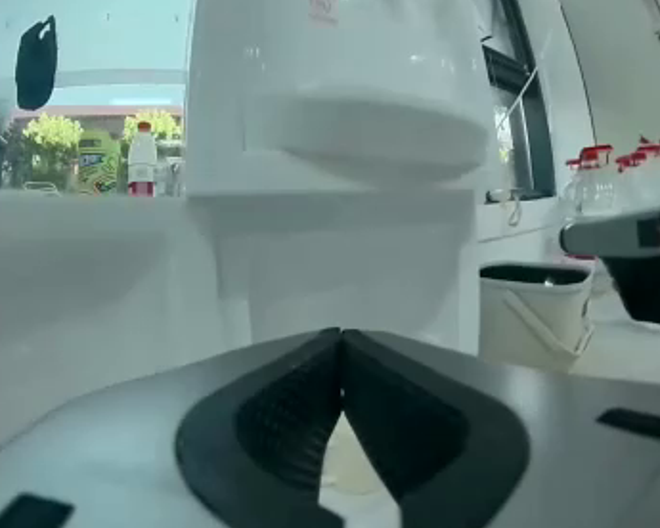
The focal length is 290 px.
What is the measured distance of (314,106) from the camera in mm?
133

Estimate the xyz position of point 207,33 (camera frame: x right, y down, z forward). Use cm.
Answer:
(-7.1, -12.4, 12.0)

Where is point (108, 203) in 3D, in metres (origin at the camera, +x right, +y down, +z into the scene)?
(-0.106, -0.023, 0.117)

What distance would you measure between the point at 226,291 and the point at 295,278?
0.053 metres

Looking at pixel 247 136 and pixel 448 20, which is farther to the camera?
pixel 448 20

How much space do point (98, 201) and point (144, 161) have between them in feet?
1.785

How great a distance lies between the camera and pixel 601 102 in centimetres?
95.8

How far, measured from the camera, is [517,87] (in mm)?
1187

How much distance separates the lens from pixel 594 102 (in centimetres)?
99.1

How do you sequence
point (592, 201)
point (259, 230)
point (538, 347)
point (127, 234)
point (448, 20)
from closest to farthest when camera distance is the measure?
point (127, 234) → point (259, 230) → point (448, 20) → point (538, 347) → point (592, 201)

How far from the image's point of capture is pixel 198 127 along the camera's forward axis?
0.422 feet

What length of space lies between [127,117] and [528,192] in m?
1.804

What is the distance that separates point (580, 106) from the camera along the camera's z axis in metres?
1.048

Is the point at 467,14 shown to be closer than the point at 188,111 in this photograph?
No

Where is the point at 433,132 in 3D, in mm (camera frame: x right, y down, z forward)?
(70, -85, 172)

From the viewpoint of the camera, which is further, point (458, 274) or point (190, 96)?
point (458, 274)

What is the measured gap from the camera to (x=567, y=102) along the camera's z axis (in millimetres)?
1100

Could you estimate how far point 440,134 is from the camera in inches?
6.95

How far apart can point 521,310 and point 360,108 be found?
1.822 feet

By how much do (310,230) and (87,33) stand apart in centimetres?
97.6

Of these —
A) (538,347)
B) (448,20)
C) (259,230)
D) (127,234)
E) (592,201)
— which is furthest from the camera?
(592,201)

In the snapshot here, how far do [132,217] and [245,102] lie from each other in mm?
83

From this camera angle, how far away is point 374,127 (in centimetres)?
15.2
